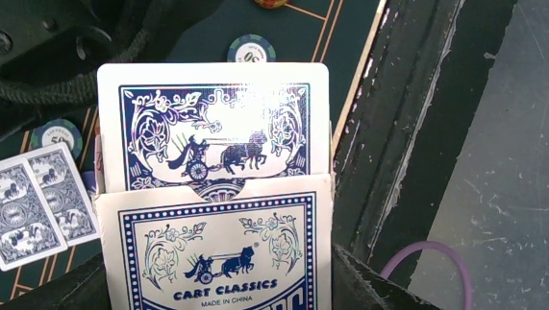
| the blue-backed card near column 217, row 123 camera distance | 0.11 m |
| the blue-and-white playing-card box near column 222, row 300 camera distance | 0.11 m |
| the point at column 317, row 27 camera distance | 0.37 m |
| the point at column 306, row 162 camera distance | 0.12 m |
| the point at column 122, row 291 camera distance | 0.11 m |
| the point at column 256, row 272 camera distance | 0.11 m |
